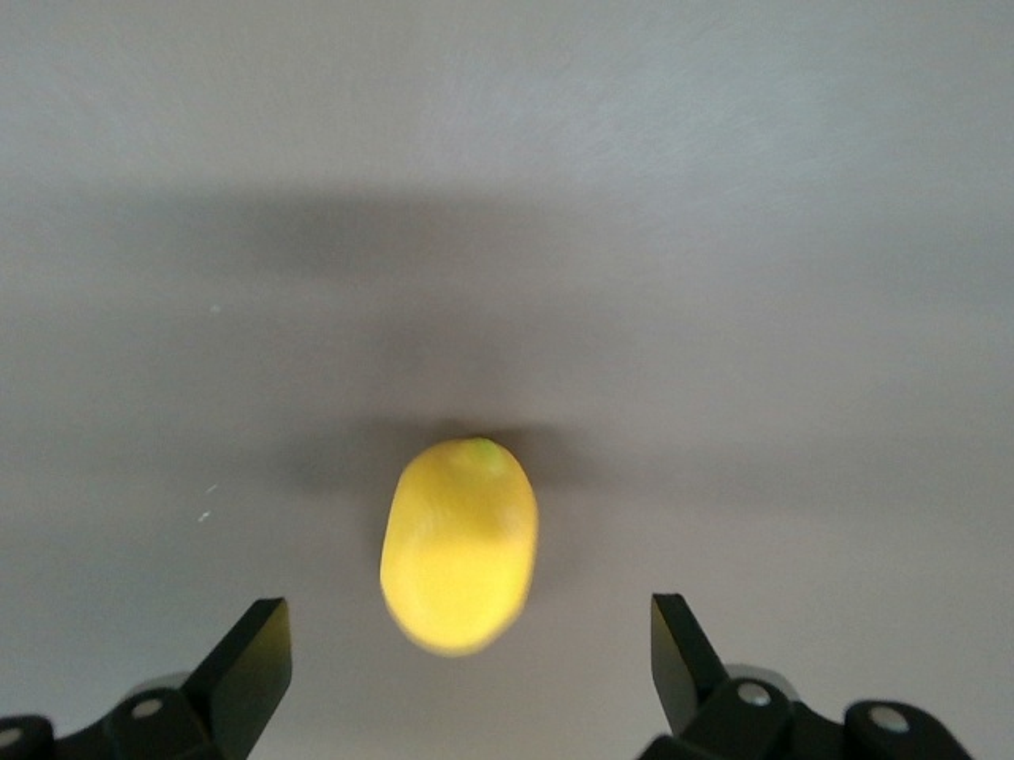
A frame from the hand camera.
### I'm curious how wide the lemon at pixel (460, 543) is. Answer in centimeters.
Approximately 5.7 centimeters.

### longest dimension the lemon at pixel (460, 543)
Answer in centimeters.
Approximately 8.6 centimeters.

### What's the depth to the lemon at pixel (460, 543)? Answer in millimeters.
Approximately 219 millimeters.

